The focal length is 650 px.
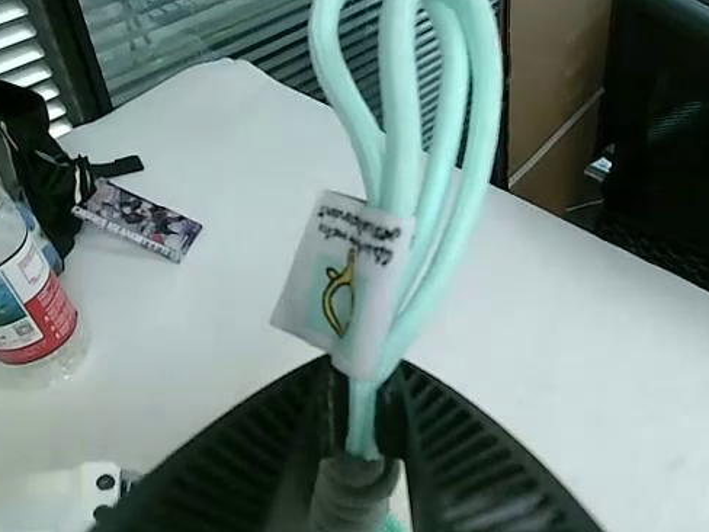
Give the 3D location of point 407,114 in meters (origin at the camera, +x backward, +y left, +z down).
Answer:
(-0.123, -0.010, -0.029)

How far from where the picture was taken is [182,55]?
86.5 centimetres

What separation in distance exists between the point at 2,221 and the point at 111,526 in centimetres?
38.5

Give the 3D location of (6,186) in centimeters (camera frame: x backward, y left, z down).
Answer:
(-50.8, 26.1, -5.9)

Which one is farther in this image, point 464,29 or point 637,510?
point 637,510

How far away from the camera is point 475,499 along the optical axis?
0.303 feet

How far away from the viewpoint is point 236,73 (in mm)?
854

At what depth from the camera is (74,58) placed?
0.74m

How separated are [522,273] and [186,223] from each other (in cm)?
31.8

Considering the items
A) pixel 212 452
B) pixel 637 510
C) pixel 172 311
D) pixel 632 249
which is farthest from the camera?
pixel 632 249

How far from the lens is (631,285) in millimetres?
567

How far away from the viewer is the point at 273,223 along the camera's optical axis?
2.108ft

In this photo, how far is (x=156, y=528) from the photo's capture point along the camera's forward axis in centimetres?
8.6

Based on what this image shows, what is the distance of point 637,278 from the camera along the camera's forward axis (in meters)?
0.57

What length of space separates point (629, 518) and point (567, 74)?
1202 millimetres

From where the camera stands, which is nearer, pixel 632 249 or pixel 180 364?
pixel 180 364

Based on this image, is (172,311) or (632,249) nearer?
(172,311)

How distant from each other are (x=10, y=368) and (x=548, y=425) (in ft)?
1.29

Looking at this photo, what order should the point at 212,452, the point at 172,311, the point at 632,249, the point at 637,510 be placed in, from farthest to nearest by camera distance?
the point at 632,249 > the point at 172,311 > the point at 637,510 > the point at 212,452

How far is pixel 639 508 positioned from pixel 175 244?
17.21 inches

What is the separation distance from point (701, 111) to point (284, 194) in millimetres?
419

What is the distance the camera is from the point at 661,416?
18.67 inches

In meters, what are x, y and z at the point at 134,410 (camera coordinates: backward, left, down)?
(-0.496, 0.162, 0.107)
